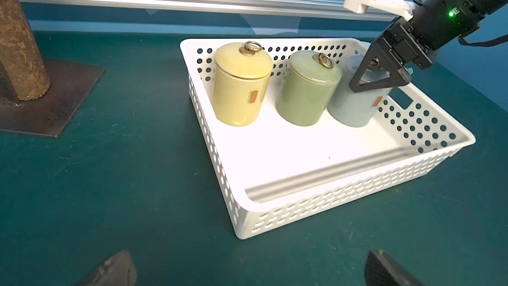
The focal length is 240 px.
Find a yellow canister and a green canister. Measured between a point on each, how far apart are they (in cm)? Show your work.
Yellow canister: at (244, 62), depth ≈ 30.3 cm
Green canister: at (311, 74), depth ≈ 32.4 cm
Offset across the image ≈ 9.0 cm
Depth offset = 32.4 − 30.3 = 2.1 cm
Straight-line distance = √(offset across the image² + depth offset²) = √(9.0² + 2.1²) = 9.2 cm
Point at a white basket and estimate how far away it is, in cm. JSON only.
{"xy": [292, 170], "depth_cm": 31.4}
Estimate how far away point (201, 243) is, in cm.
23.8
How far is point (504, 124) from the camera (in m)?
0.50
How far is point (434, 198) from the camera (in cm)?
33.4
